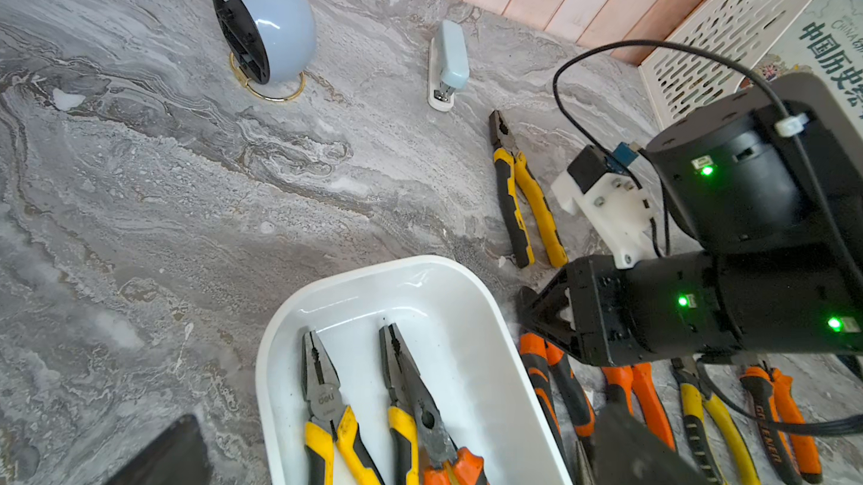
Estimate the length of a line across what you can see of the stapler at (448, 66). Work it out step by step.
Real size ≈ 9.8 cm
Endpoints: (447, 111), (451, 21)
Size in pixels = √((451 − 447)² + (111 − 21)²) = 90 px
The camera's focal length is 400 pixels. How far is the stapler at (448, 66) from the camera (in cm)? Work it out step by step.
Distance = focal length × real size ÷ size in pixels = 400 × 9.8 ÷ 90 = 43.6 cm
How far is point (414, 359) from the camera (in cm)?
30.0
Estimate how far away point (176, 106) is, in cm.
33.7
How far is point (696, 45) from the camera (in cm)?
53.7
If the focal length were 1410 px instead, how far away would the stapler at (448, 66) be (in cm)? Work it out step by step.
Distance = focal length × real size ÷ size in pixels = 1410 × 9.8 ÷ 90 = 153.5 cm
